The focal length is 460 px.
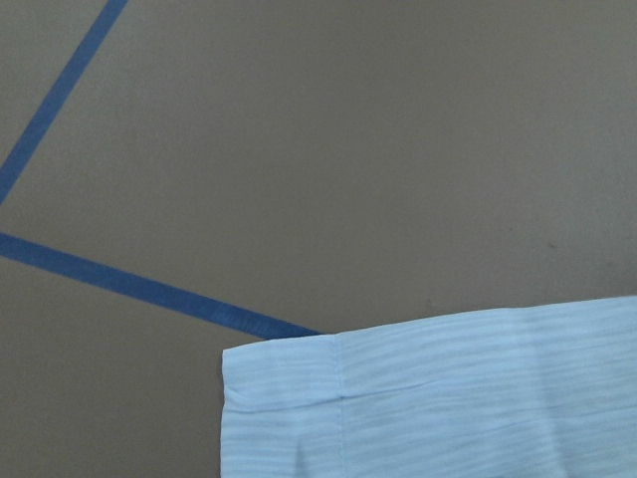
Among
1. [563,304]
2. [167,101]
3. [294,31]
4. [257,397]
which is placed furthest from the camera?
[294,31]

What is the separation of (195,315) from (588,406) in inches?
6.79

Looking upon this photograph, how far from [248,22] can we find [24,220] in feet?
0.516

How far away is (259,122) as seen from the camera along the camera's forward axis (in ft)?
0.780

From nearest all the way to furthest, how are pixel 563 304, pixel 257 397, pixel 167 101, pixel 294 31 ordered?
pixel 257 397, pixel 563 304, pixel 167 101, pixel 294 31

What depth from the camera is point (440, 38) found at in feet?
0.882

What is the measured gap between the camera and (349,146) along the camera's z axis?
0.777 ft

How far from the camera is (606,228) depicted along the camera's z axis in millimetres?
230

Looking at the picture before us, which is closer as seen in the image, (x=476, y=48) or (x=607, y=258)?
(x=607, y=258)

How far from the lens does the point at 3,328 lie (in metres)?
0.192

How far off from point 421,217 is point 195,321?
11.6 centimetres

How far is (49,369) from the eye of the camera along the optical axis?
187mm

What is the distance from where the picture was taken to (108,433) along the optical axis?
0.180m

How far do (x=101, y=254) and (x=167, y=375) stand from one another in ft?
0.206

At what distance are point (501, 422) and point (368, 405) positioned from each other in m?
0.055

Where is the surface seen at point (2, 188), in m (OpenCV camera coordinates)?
(-0.147, -0.025, 0.214)

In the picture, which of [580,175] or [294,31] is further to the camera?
[294,31]

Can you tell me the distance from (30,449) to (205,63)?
0.197m

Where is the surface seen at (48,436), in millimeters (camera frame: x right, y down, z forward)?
(-105, 76, 178)

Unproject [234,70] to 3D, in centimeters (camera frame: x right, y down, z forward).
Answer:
(-4.5, -9.2, 24.9)

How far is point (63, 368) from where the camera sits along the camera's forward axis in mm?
188

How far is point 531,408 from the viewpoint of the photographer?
194mm

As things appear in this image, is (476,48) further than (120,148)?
Yes
